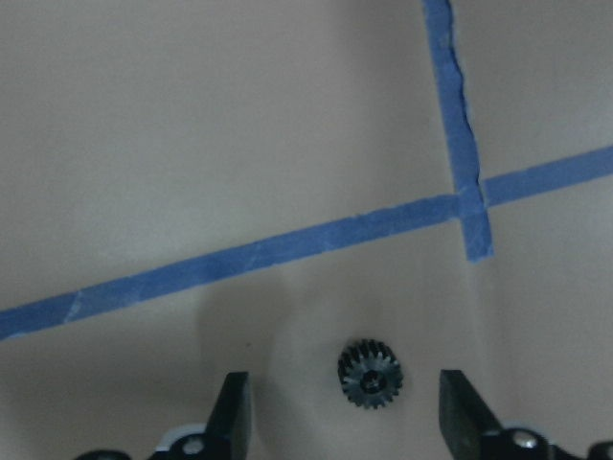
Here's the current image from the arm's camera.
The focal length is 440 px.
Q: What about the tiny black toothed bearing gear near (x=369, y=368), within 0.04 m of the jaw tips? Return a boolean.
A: true
